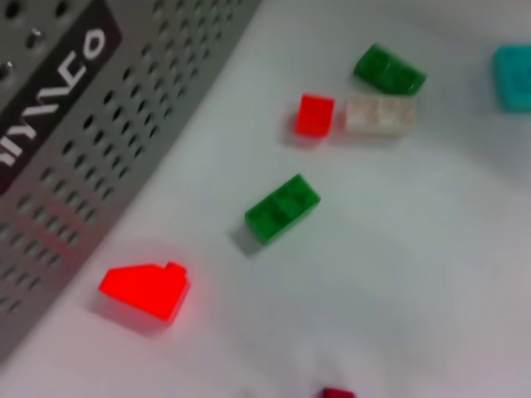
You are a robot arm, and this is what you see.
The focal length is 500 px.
Operator: From the camera's spot, on which side of the blue block located at x=511, y=60 should I tell someone to look for the green block located at x=294, y=199, left or right?
Robot: Left.
Operator: Suppose the red block located at x=316, y=112 leans over sideways onto the blue block located at x=511, y=60. Which side of the red block located at x=316, y=112 should be propped, right or left, camera's view?
Robot: Right.
Operator: Going from the top of the image toward the bottom, which do you get to later: the red block located at x=316, y=112 or the green block located at x=294, y=199?
Robot: The green block.
